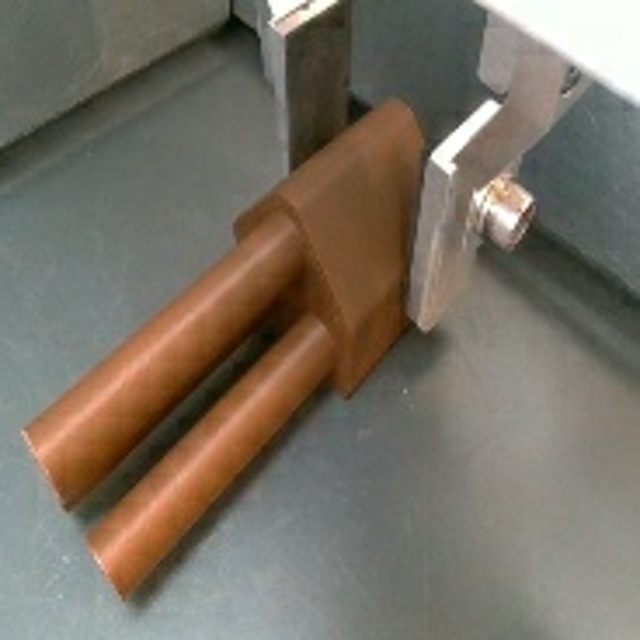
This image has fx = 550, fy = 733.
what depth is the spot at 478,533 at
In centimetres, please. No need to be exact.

12 cm

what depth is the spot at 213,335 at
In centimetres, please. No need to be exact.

12 cm

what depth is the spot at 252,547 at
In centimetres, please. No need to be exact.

12 cm

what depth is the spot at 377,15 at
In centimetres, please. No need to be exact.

18 cm

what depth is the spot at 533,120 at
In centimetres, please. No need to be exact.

11 cm

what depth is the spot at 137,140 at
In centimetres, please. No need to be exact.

19 cm

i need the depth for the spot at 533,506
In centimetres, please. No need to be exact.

12 cm

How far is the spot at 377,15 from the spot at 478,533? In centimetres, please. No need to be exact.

13 cm

